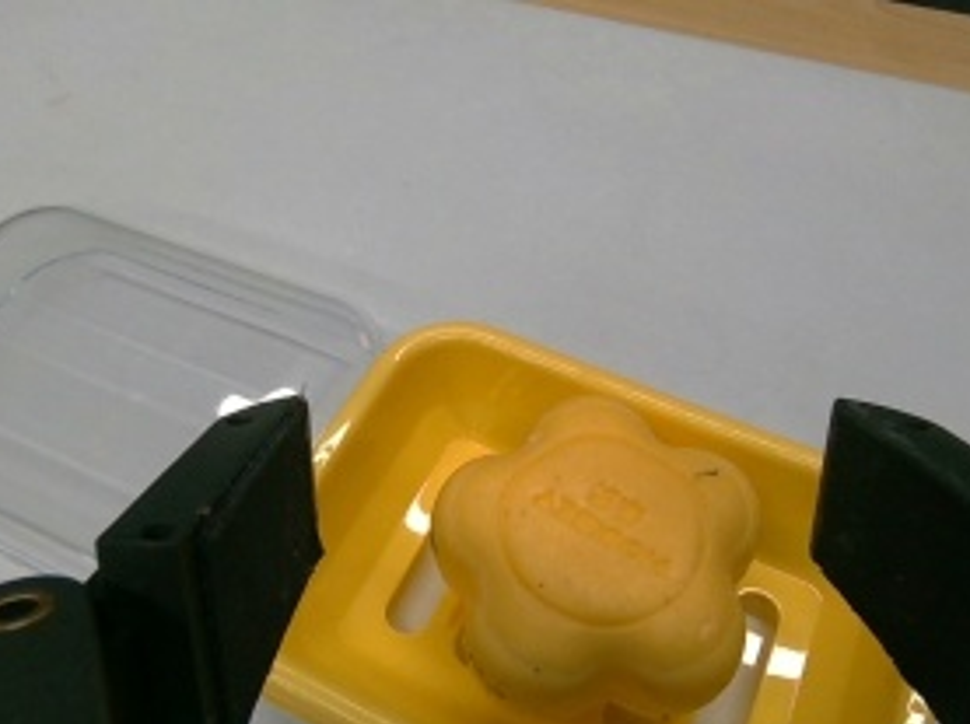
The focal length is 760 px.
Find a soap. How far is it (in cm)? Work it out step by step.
Position in the image: (593, 547)
Opposite edges: (429, 531), (740, 577)
Size in pixels = sqrt((740 - 429)^2 + (577 - 531)^2) = 314 px
Physical size ≈ 5.9 cm
Distance = focal length * physical size / size in pixels = 760 * 5.9 / 314 = 14.3 cm
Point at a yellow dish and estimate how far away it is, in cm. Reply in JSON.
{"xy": [460, 372], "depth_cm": 18.3}
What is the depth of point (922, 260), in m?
0.24
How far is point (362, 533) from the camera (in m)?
0.17
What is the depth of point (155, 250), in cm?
24.5
